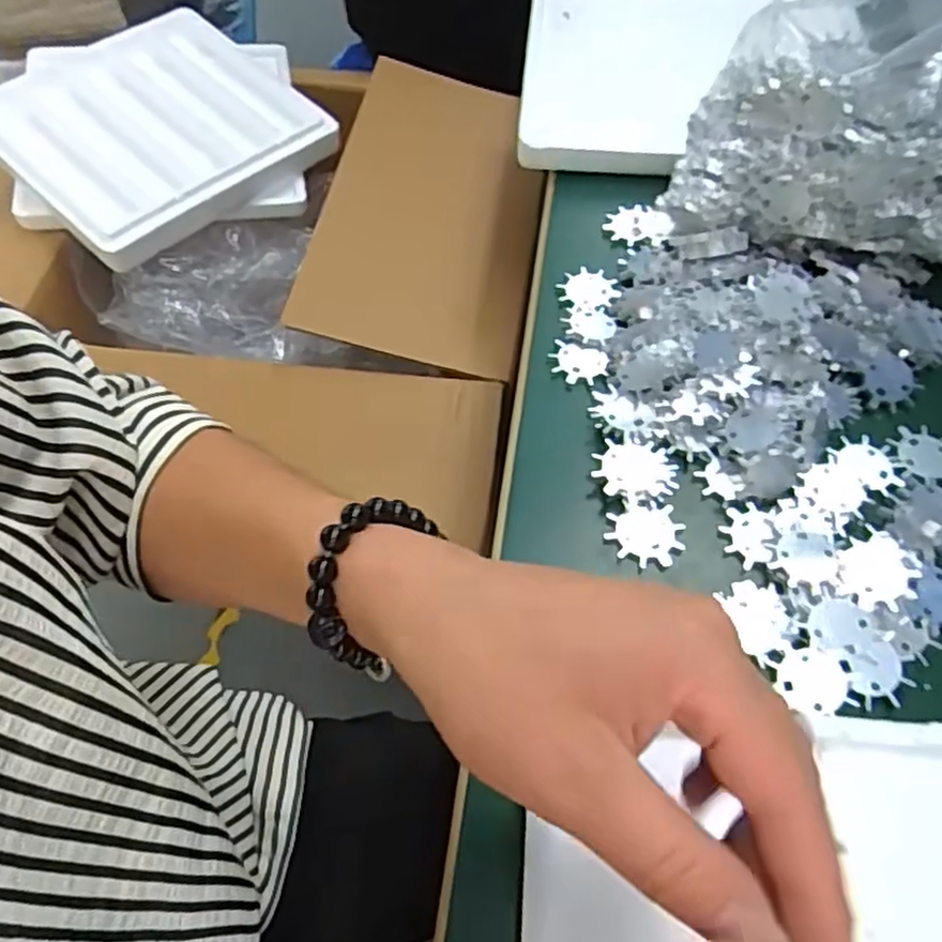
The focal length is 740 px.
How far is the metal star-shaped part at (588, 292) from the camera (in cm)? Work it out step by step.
Opposite edges: (558, 290), (619, 290)
Actual size ≈ 4.1 cm
Apparent size = 619 - 558 = 61 px
Depth = focal length · actual size / apparent size = 740 · 4.1 / 61 = 49.7 cm
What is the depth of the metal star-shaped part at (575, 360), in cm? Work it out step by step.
Opposite edges: (549, 356), (607, 357)
Actual size ≈ 3.6 cm
Apparent size = √((607 - 549)² + (357 - 356)²) = 58 px
Depth = focal length · actual size / apparent size = 740 · 3.6 / 58 = 45.9 cm
